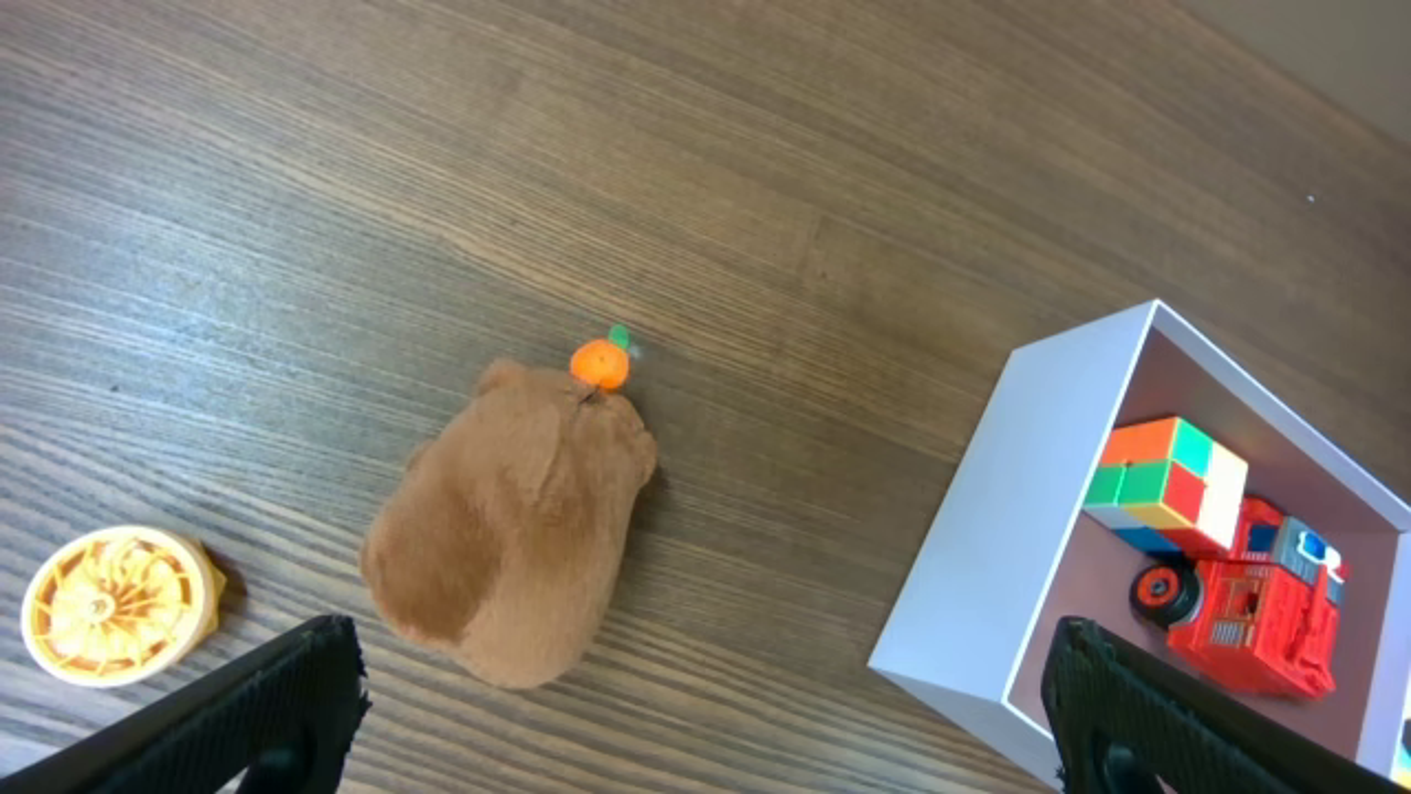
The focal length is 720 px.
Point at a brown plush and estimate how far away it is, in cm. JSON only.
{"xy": [492, 550], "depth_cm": 21.8}
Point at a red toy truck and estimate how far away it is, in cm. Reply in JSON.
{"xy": [1242, 605], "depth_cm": 33.5}
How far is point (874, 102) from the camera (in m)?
0.401
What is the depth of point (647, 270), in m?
0.339
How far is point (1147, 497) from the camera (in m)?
0.343
